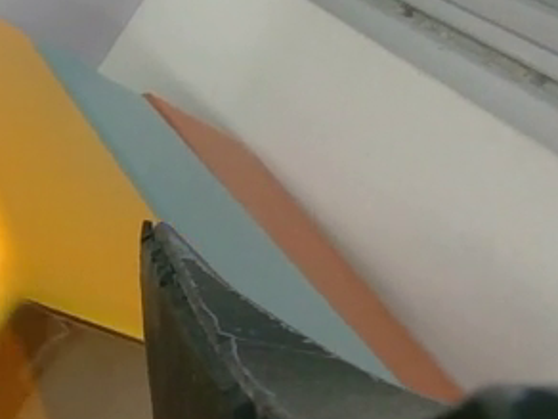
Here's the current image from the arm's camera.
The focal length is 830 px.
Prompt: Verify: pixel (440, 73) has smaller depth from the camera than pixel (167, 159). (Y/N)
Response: N

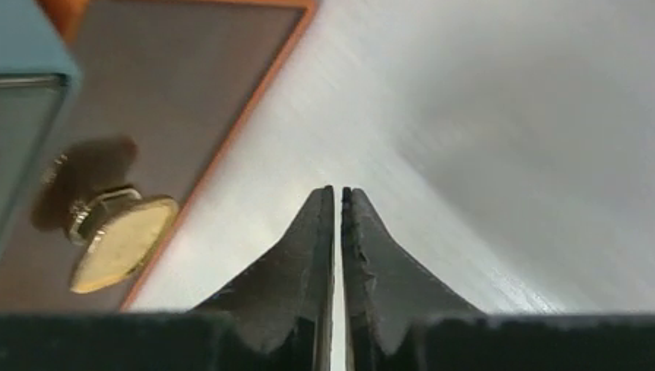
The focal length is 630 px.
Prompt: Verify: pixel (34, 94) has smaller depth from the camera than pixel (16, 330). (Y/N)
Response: N

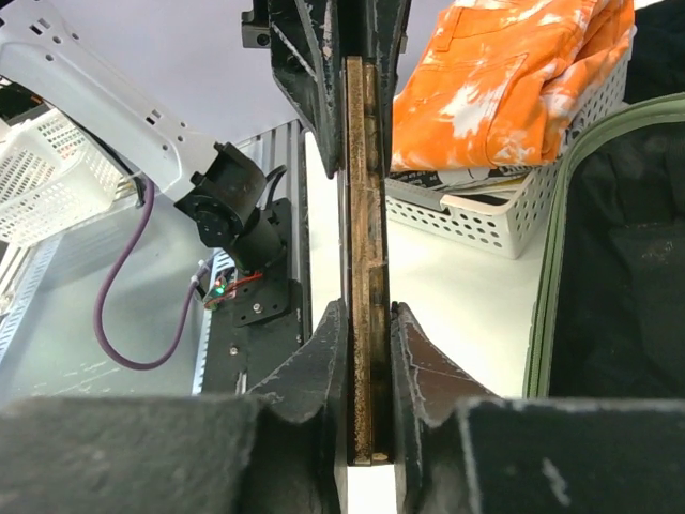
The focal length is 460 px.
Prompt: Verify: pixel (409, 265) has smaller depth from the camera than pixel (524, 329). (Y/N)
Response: N

